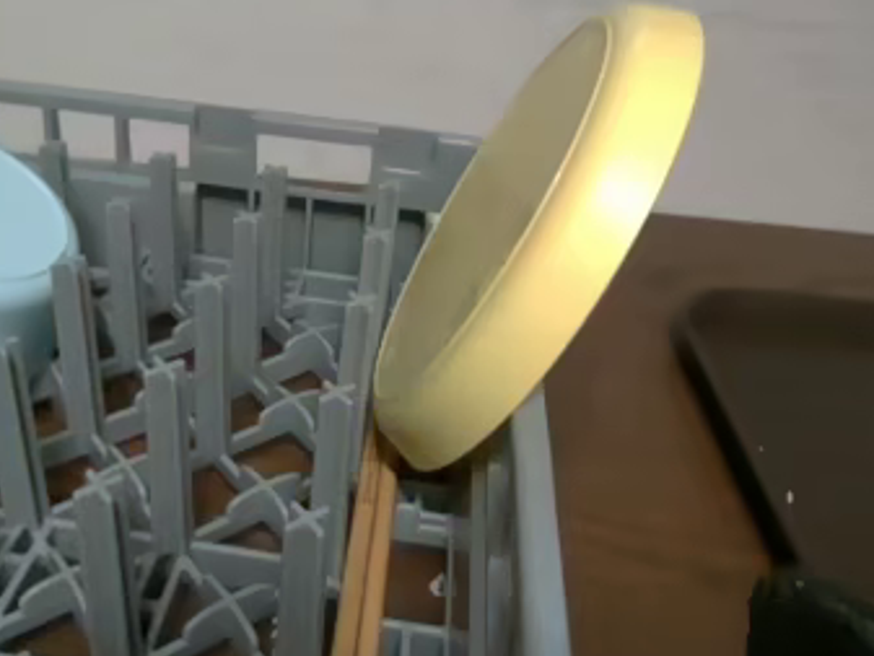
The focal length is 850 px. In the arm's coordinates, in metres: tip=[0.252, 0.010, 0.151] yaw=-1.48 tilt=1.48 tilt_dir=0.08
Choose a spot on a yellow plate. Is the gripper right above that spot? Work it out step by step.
Yellow plate: pixel (558, 187)
Going straight down, the gripper lands: below the image
Offset right in the image ≈ 0.059 m
Offset up in the image ≈ 0.151 m
Image right, in the arm's axes = (cos(yaw), sin(yaw)) = (cos(-1.48), sin(-1.48)) = (0.091, -0.996)
Image up, in the arm's axes = (-sin(yaw), cos(yaw)) = (0.996, 0.091)
Move = offset right * image right + offset up * image up = 0.059 * (0.091, -0.996) + 0.151 * (0.996, 0.091) = (0.156, -0.045) m
Goal = tip + move = (0.252, 0.010) + (0.156, -0.045) = (0.408, -0.035) m
Distance to move = sqrt(0.156^2 + (-0.045)^2) = 0.162 m
Lined up (within 0.02 m)? 0.162 >= 0.02, so no
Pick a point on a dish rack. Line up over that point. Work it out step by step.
Dish rack: pixel (115, 499)
Going straight down, the gripper lands: below the image
Offset right in the image ≈ -0.051 m
Offset up in the image ≈ 0.093 m
Image right, in the arm's axes = (cos(yaw), sin(yaw)) = (cos(-1.48), sin(-1.48)) = (0.091, -0.996)
Image up, in the arm's axes = (-sin(yaw), cos(yaw)) = (0.996, 0.091)
Move = offset right * image right + offset up * image up = -0.051 * (0.091, -0.996) + 0.093 * (0.996, 0.091) = (0.088, 0.059) m
Goal = tip + move = (0.252, 0.010) + (0.088, 0.059) = (0.340, 0.069) m
Distance to move = sqrt(0.088^2 + 0.059^2) = 0.106 m
Lined up already (within 0.02 m)? 0.106 >= 0.02, so no
